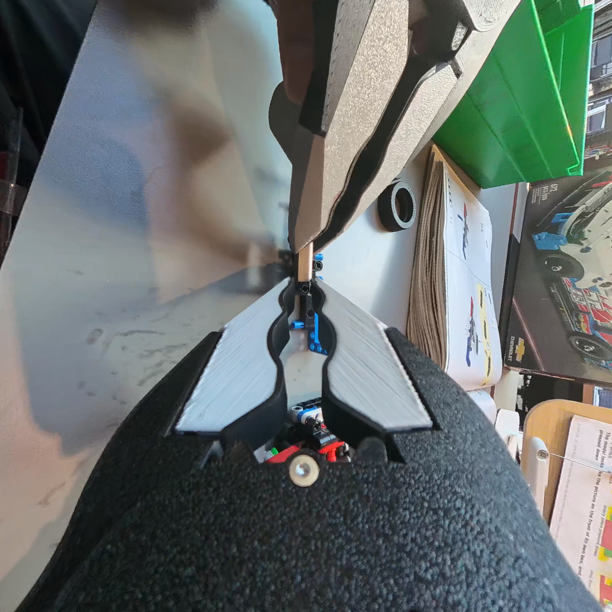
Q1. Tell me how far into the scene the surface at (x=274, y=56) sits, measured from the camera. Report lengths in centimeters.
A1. 16.1

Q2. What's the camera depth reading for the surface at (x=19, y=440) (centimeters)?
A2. 9.8

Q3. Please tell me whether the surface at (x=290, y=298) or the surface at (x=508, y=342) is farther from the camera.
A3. surface at (x=508, y=342)

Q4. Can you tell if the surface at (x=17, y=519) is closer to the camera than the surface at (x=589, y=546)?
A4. yes

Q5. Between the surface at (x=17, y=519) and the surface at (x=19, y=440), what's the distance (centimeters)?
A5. 3.0

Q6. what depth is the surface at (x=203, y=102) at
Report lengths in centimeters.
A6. 13.6

